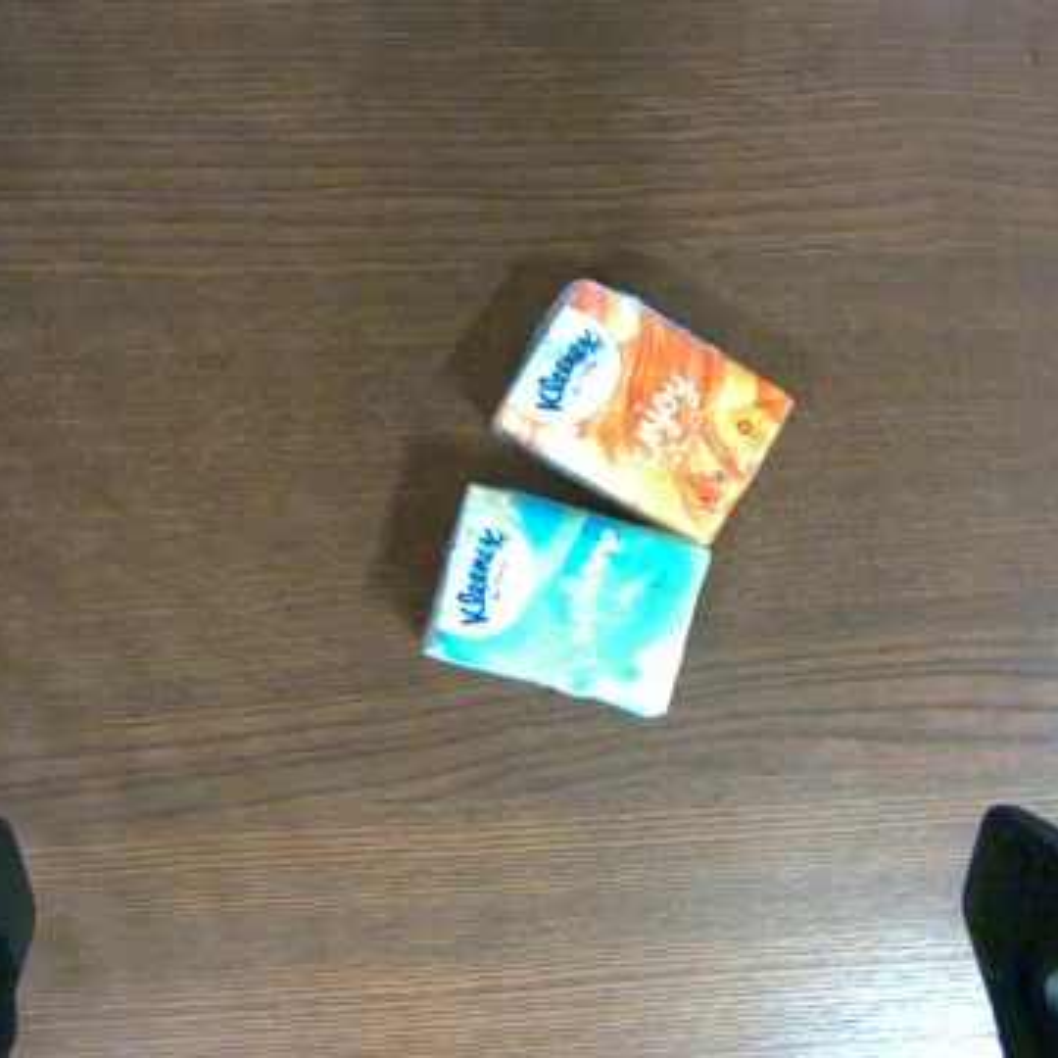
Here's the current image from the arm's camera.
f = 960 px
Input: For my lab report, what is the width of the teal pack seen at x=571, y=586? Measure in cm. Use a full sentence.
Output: Edge to edge, the teal pack seen at x=571, y=586 spans 5.0 cm.
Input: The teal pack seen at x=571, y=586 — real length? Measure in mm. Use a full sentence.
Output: Along its longest axis, the teal pack seen at x=571, y=586 measures 72 mm.
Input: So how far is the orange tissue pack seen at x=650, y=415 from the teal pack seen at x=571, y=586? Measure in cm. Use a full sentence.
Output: The vector from the orange tissue pack seen at x=650, y=415 to the teal pack seen at x=571, y=586 has a length of 5.6 cm.
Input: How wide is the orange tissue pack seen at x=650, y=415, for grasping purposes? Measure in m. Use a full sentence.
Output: The span of the orange tissue pack seen at x=650, y=415 from edge to edge is 0.076 m.
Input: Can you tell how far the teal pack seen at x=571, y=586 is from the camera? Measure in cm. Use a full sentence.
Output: The teal pack seen at x=571, y=586 lies at roughly 27.3 cm from the camera.
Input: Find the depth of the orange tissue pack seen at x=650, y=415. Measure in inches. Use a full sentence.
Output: Along the camera's viewing axis, the orange tissue pack seen at x=650, y=415 is 11.1 in out.
